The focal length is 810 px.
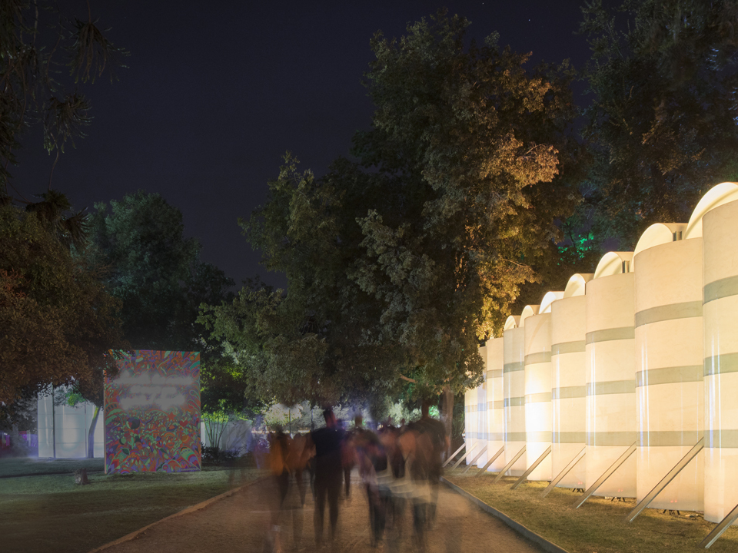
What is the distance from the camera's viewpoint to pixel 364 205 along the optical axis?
114ft

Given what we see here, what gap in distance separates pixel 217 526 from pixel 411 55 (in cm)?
2157

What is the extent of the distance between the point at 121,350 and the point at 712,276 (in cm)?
1750

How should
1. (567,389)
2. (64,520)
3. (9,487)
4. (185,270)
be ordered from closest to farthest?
(64,520) < (567,389) < (9,487) < (185,270)

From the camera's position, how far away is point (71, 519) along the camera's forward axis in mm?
15232

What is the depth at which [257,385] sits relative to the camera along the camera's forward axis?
3263cm

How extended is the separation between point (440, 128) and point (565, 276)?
1005cm

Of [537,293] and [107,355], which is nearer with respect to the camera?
[107,355]

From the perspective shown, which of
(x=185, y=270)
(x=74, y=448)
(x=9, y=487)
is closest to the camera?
(x=9, y=487)

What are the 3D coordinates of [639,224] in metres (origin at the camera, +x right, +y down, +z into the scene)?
(12.04, -2.31, 35.87)

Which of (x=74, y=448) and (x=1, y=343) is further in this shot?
(x=74, y=448)

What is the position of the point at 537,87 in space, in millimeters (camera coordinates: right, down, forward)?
(6344, -7096, 30403)

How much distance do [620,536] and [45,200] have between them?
12446 mm

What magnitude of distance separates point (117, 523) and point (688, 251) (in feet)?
37.3

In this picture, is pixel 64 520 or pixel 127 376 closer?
pixel 64 520

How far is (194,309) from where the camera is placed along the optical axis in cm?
4463

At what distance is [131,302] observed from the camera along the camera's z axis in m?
42.2

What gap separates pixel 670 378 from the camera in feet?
49.1

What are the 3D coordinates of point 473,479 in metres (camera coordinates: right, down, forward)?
(3.36, 6.52, 25.96)

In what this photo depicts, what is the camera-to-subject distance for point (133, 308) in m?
42.2

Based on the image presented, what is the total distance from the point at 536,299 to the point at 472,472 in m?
8.41

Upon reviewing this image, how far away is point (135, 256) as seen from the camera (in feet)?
140

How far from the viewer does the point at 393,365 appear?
32.8 metres
